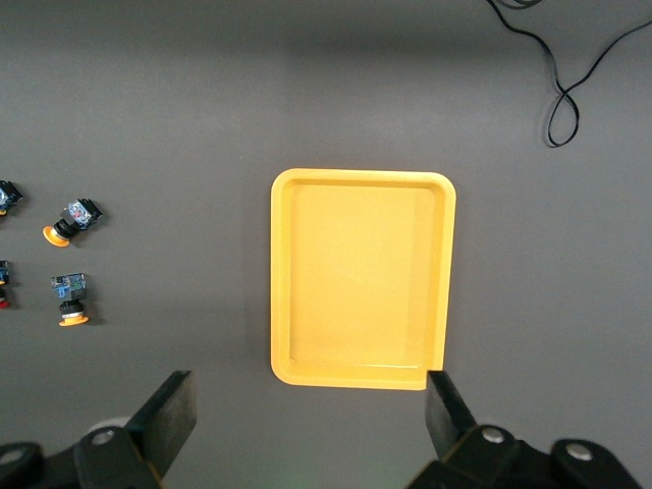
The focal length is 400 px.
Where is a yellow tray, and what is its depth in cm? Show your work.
Pixel: (363, 238)
Opposite edges: (357, 386), (364, 172)
Span in pixels = √((364 − 357)² + (386 − 172)²) = 214 px
Actual span ≈ 33.1 cm
Depth = focal length × actual span ÷ span in pixels = 400 × 33.1 ÷ 214 = 61.9 cm
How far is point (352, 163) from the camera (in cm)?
59.2
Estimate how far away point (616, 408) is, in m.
0.633
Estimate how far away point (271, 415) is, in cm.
66.2
